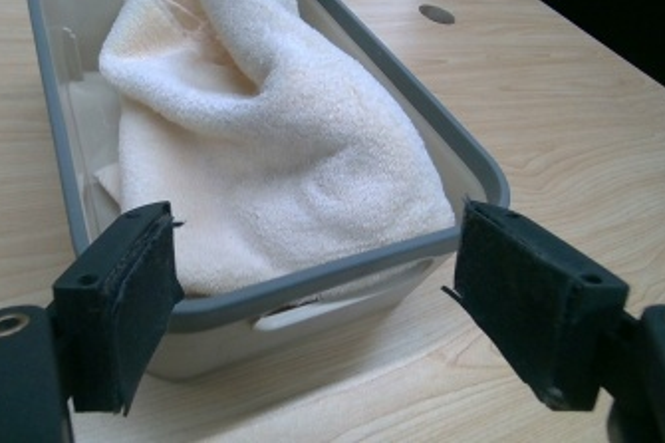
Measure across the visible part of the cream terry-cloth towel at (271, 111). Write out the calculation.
Actual size ~ 13.9 cm
Edges: (119, 156), (376, 81)
Size in the image = sqrt((376 - 119)**2 + (156 - 81)**2) = 268 px
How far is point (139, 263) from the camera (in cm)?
8.0
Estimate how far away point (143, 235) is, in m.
0.086
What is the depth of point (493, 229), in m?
0.088
